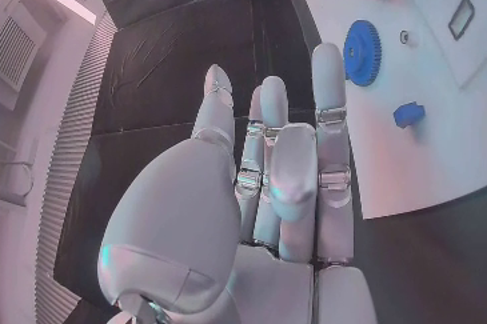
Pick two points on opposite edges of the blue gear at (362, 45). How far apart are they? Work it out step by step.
Physical size ≈ 5.8 cm
Endpoints: (362, 20), (362, 86)
Apparent size = 86 − 20 = 66 px
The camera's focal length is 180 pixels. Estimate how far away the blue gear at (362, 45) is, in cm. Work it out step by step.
Distance from the camera = focal length × physical size ÷ apparent size = 180 × 5.8 ÷ 66 = 15.8 cm
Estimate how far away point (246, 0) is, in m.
1.012
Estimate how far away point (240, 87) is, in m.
0.818
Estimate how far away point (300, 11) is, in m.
0.319
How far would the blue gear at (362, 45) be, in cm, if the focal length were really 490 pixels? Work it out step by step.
Distance from the camera = focal length × physical size ÷ apparent size = 490 × 5.8 ÷ 66 = 43.1 cm
